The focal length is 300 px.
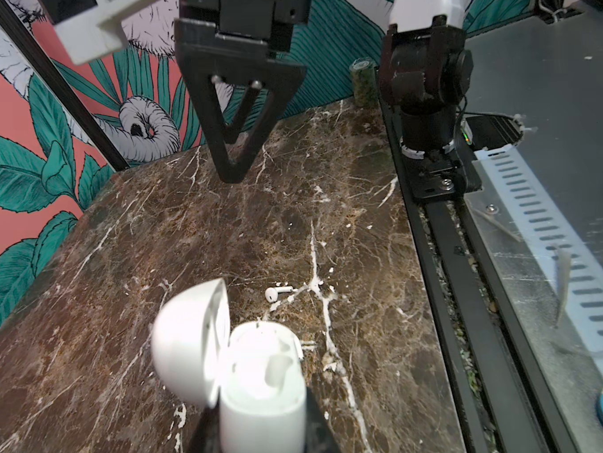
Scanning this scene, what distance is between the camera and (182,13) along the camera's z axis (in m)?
0.141

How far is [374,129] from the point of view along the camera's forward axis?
0.526 metres

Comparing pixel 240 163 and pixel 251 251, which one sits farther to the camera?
pixel 251 251

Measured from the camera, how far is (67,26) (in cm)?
14.9

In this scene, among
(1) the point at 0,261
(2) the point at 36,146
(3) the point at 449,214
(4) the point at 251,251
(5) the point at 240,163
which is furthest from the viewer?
(2) the point at 36,146

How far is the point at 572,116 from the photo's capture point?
409 mm

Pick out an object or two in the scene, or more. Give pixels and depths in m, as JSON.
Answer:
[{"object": "black rail", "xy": [443, 274], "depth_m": 0.326}, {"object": "white charging case", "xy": [263, 413], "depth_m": 0.061}]

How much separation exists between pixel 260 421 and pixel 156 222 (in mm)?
562

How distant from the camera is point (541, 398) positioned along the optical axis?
0.781 feet

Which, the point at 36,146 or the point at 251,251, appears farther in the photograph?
the point at 36,146

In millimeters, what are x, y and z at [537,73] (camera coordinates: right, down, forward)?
(335, -206, 487)

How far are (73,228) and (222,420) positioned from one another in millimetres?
781

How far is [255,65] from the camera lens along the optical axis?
0.151 meters

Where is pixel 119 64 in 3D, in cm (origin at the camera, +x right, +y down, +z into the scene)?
(-44.5, -36.9, 68.3)

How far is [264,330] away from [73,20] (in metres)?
0.184

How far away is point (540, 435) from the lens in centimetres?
23.0

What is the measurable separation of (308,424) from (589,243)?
33.9cm

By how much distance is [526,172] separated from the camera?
1.225ft
